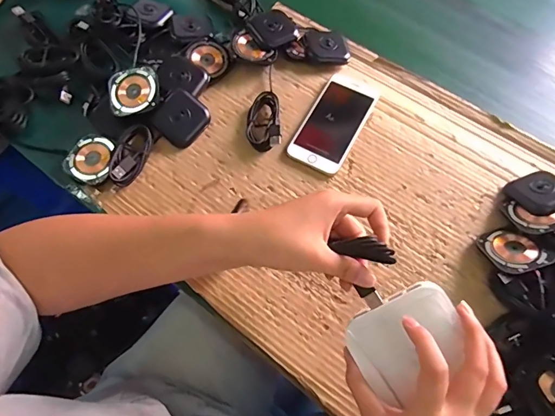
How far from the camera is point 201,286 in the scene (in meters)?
0.43

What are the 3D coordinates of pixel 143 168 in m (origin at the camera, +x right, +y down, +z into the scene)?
(-0.155, -0.046, 0.477)

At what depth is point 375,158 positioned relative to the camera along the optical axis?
0.48m

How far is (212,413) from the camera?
46.0 cm

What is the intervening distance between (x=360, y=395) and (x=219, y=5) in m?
0.54

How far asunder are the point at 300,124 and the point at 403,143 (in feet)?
0.41

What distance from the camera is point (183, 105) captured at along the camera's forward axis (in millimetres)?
487

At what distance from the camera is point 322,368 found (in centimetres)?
39.9

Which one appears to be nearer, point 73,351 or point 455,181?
point 455,181

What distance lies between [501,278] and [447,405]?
0.577ft

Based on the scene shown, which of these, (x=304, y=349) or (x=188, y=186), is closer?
(x=304, y=349)

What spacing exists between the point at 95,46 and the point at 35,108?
0.371ft

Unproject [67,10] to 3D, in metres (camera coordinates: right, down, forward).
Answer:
(-0.298, -0.280, 0.584)

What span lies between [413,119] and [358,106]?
0.240ft

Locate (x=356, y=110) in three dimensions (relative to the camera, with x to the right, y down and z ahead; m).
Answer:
(0.096, -0.119, 0.500)

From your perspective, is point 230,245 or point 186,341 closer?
point 230,245

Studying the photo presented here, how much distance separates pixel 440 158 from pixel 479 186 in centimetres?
5.3

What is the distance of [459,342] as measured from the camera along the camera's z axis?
0.31m

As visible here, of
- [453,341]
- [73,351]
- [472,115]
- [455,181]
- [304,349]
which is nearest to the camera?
[453,341]

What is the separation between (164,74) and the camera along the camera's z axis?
0.50 m

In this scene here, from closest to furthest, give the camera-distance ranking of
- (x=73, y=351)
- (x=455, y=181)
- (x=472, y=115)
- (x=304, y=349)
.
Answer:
(x=304, y=349) → (x=455, y=181) → (x=472, y=115) → (x=73, y=351)

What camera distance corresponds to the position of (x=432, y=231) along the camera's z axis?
1.469 feet

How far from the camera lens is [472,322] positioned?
0.31 m
